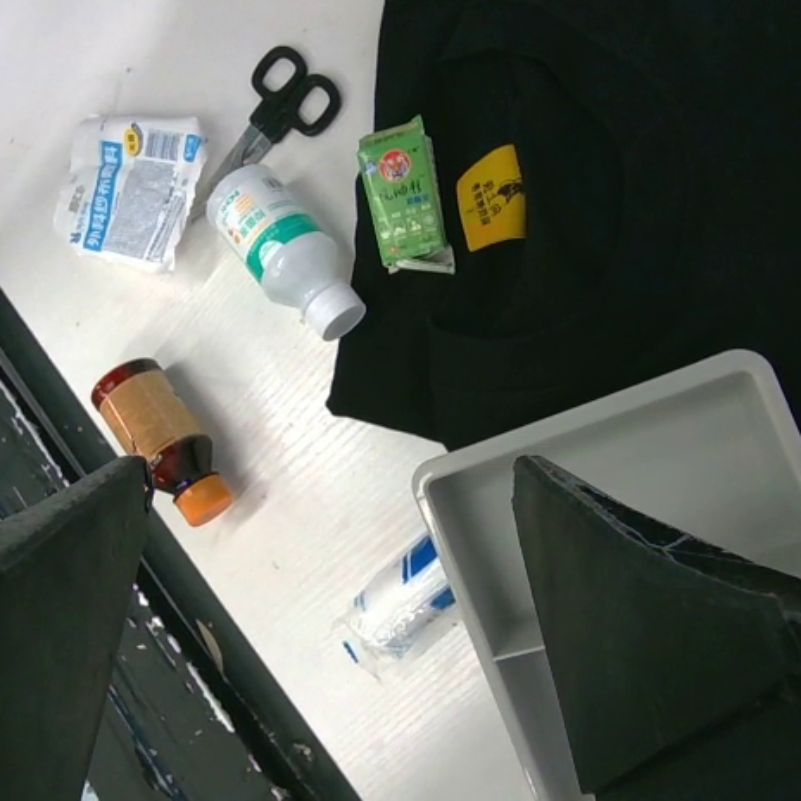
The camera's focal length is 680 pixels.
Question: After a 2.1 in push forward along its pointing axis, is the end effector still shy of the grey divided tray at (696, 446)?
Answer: Yes.

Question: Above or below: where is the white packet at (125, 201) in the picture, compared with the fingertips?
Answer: Above.

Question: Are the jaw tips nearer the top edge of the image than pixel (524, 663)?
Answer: Yes.

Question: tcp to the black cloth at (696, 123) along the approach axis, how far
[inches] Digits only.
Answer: 7.3

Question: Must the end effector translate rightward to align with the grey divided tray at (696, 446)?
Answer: Yes.

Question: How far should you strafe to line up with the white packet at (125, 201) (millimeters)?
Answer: 128 to the left

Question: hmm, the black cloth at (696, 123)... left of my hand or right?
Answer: right

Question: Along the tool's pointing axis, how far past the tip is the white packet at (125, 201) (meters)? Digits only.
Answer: 0.271

